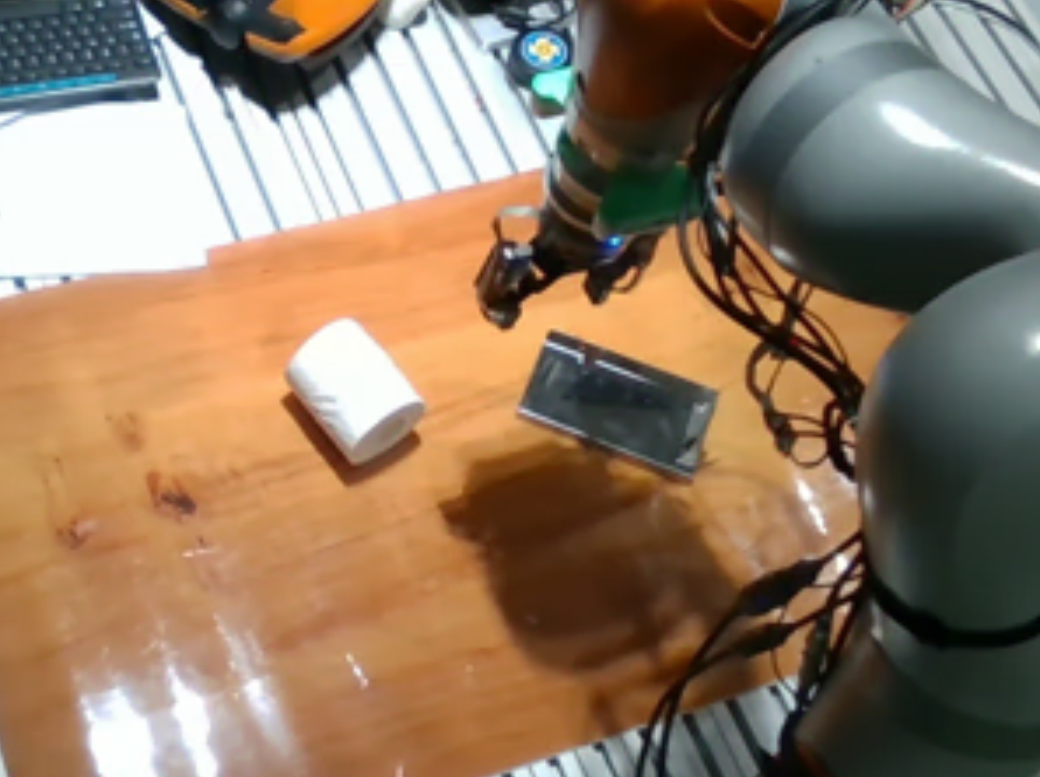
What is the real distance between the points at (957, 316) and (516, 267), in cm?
53.5
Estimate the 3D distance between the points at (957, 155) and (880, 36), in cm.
9.8
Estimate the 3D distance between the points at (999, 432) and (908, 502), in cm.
5.9
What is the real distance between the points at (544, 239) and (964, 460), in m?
0.564
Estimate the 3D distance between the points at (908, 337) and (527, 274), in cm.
55.0
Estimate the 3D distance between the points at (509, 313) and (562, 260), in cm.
7.2
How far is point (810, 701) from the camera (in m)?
0.956
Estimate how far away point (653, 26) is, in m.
0.969
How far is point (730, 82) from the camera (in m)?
1.009
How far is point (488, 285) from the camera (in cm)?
127.8
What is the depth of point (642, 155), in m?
1.090
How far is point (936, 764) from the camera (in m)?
0.876
